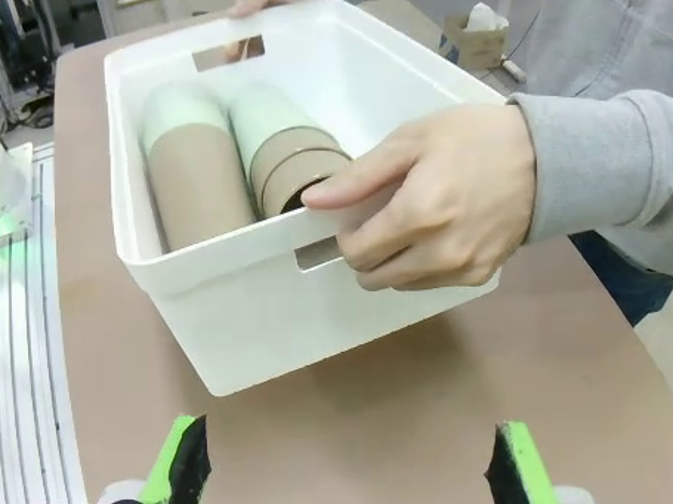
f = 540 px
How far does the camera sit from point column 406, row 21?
~2.789 meters
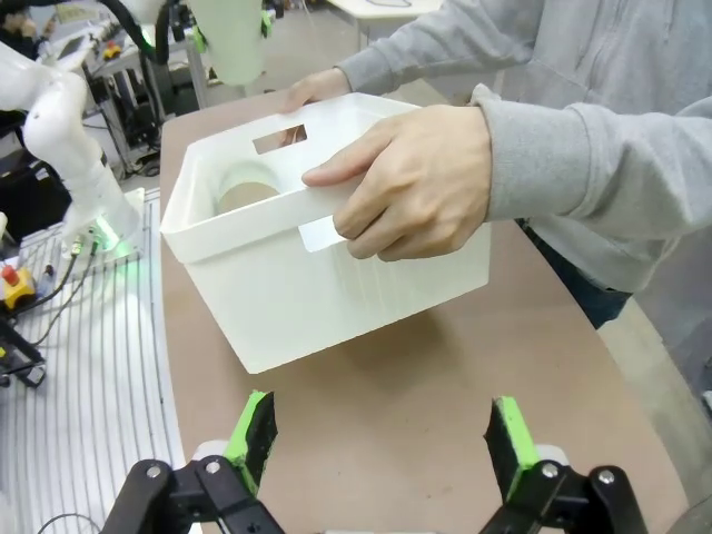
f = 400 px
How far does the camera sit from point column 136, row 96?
~2.077 meters
